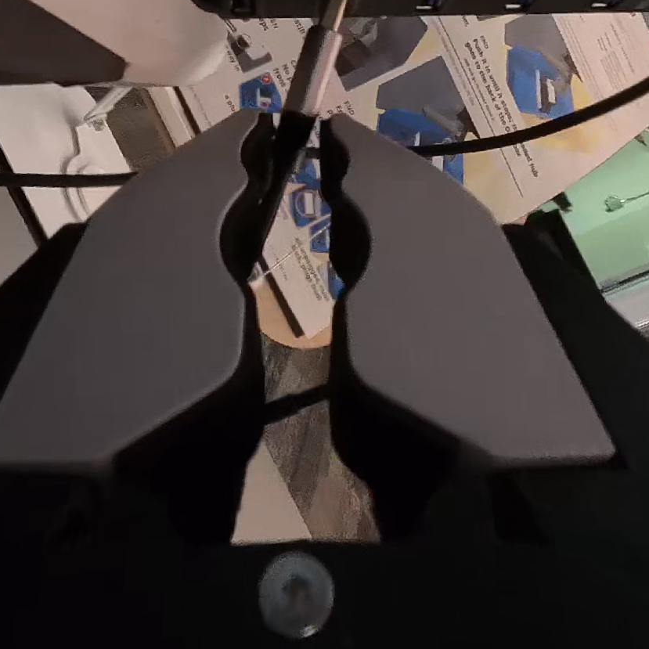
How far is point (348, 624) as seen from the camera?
0.057 meters

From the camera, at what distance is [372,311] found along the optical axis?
8.4 cm

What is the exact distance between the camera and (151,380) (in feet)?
0.248

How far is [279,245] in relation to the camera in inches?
17.65

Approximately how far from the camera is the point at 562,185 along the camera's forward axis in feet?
1.619

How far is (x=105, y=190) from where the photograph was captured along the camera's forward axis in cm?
53.7

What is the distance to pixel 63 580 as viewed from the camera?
5.8cm
